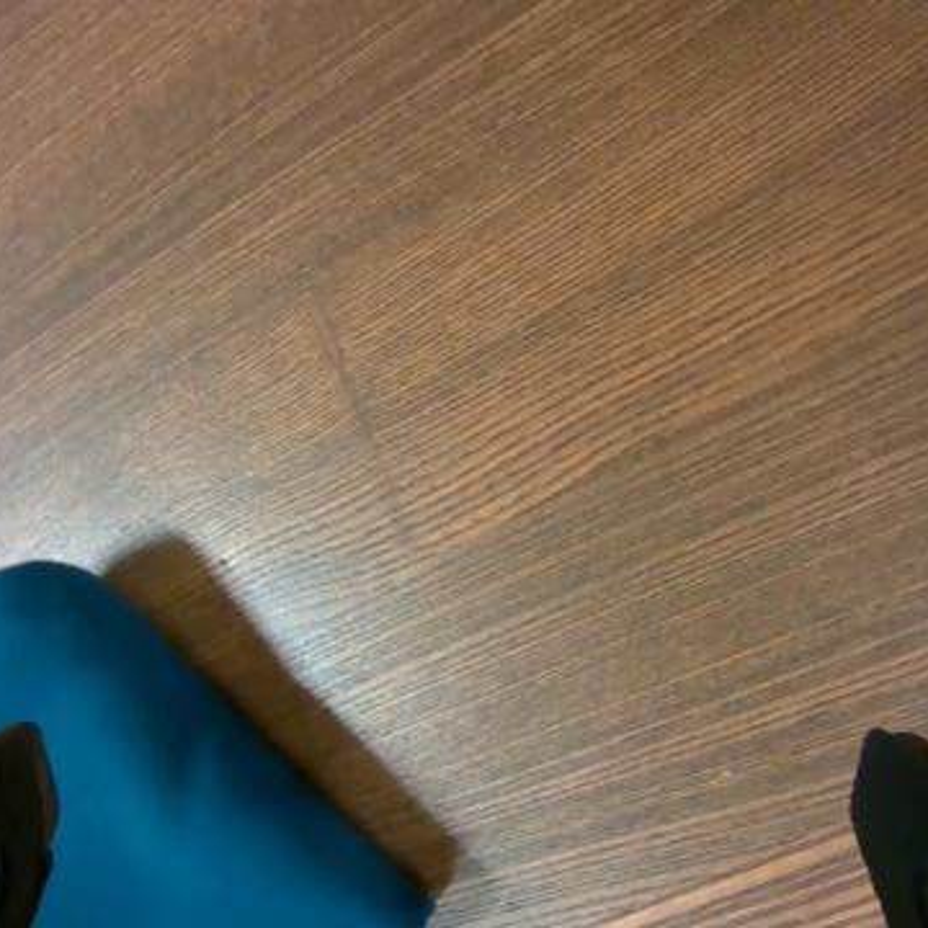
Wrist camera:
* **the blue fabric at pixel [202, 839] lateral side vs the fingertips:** Left.
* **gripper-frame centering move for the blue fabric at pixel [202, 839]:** 8 cm to the left, 14 cm down.
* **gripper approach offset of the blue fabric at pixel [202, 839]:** 11 cm.
